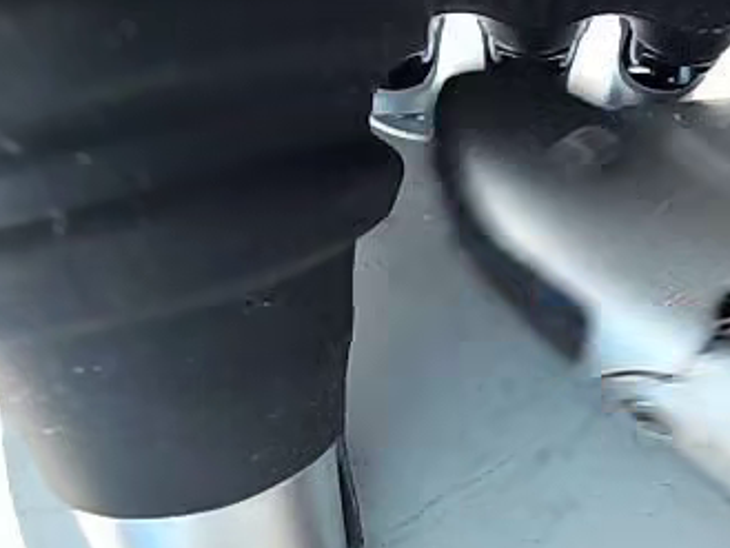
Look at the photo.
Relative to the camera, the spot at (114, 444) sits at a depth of 6.4 cm.
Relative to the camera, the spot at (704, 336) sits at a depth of 7.0 cm.
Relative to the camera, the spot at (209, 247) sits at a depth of 5.4 cm.
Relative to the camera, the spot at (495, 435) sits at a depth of 8.4 cm.
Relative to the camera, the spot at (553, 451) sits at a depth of 8.5 cm.
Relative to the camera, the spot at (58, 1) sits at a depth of 4.5 cm.
